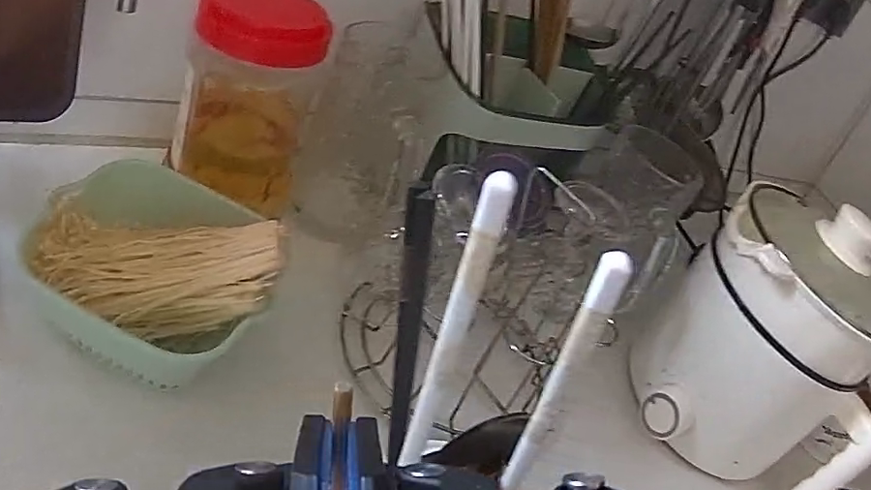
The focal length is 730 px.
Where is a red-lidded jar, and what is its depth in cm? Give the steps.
Pixel: (251, 104)
Edges: (184, 85), (310, 107)
Size in the image = √((310 - 184)² + (107 - 85)²) = 128 px
True size ≈ 8.5 cm
Distance = focal length × true size / size in the image = 730 × 8.5 / 128 = 48.5 cm
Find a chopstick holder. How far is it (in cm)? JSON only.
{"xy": [522, 55], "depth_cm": 57.9}
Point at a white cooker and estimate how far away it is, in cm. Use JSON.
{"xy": [778, 336], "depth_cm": 42.4}
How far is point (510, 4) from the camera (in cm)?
58.7
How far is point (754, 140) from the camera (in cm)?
84.4
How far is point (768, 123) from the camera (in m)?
0.84
